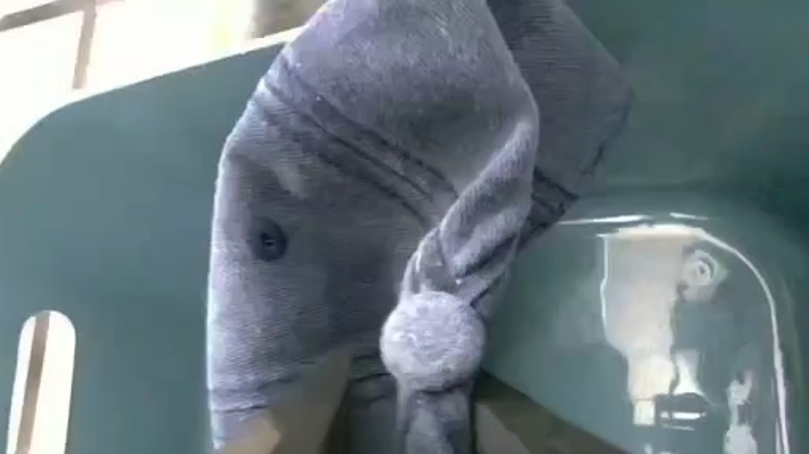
Centering the tool tip on the teal bin @ (117, 271) calls for a sideways translation of 103 millimeters left.
Centering the tool tip on the grey hat @ (369, 189) calls for a sideways translation of 8 millimeters left.
Measured at the fingertips, my distance to the round top button @ (431, 336) is 34 millimeters.
Judging by eye, the teal bin @ (117, 271) is 198 millimeters from the camera.
In tool coordinates, the vertical delta from the gripper's pointing axis to the grey hat @ (369, 189) is 40 millimeters up.
